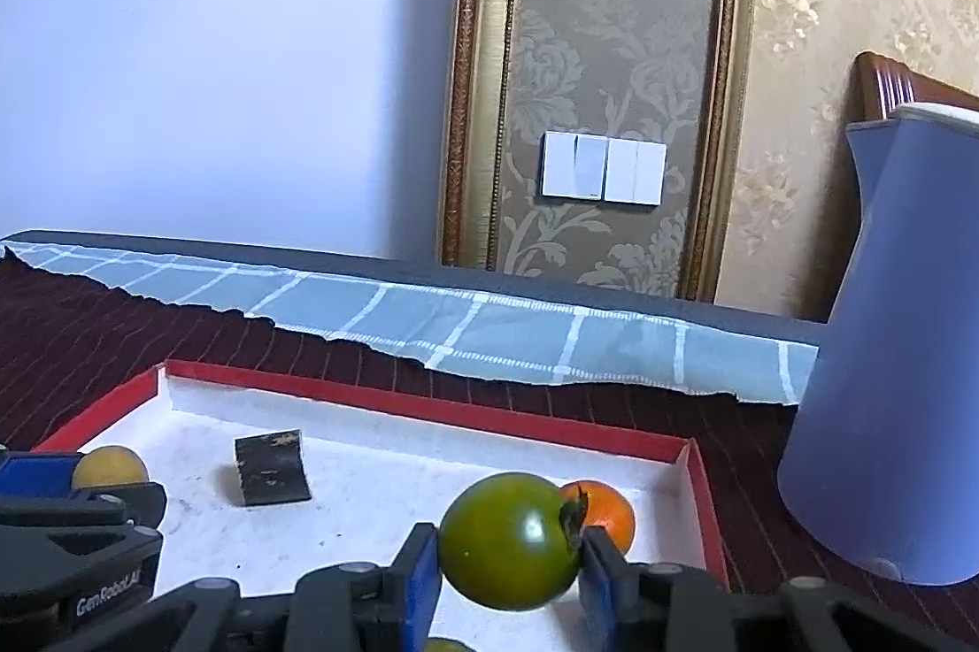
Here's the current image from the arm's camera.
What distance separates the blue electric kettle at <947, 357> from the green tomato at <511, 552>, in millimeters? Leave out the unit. 242
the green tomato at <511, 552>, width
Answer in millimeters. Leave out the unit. 29
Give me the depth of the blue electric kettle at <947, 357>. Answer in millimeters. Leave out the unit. 255
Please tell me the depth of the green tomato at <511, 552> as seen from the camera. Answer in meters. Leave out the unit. 0.126
